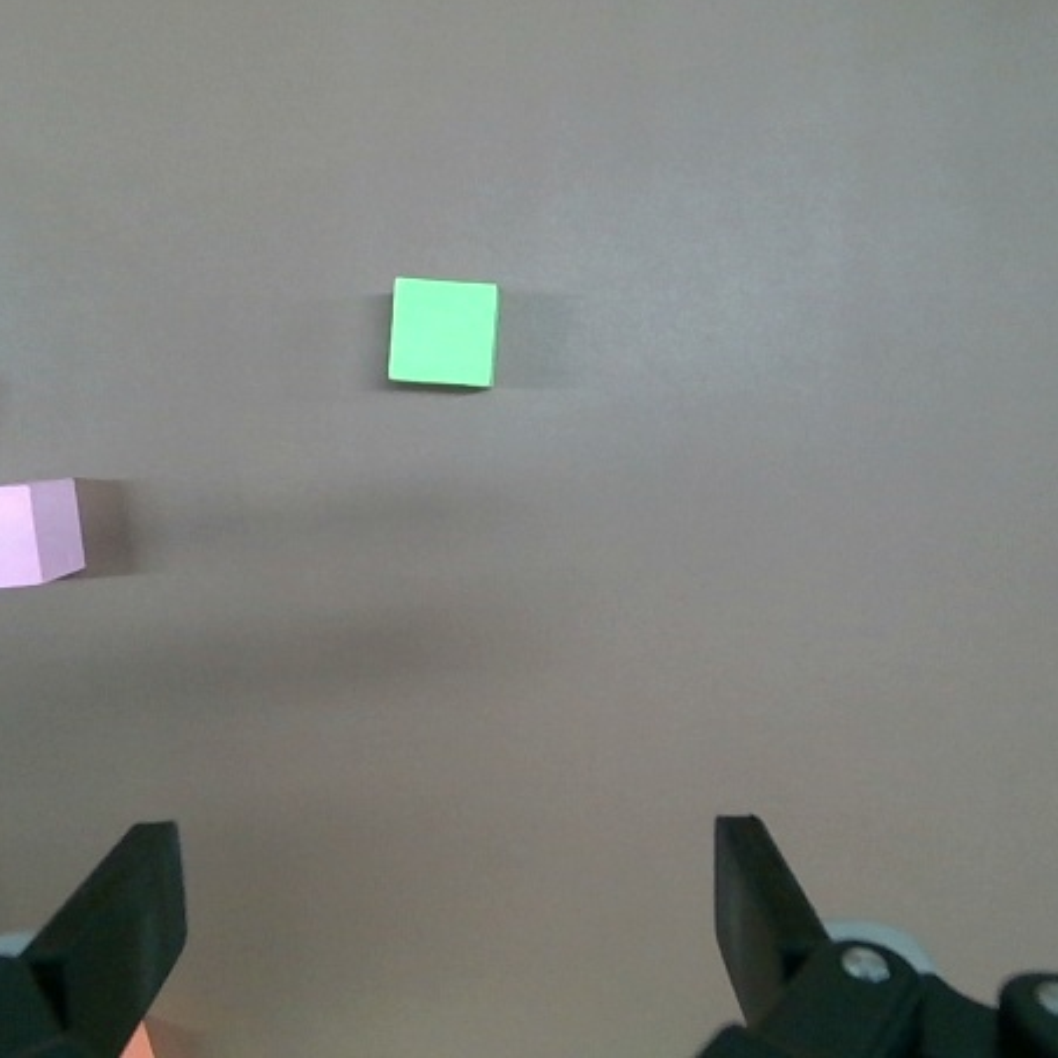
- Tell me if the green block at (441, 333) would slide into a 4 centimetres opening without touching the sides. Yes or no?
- no
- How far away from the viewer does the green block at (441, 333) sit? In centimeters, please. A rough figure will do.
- 54 centimetres
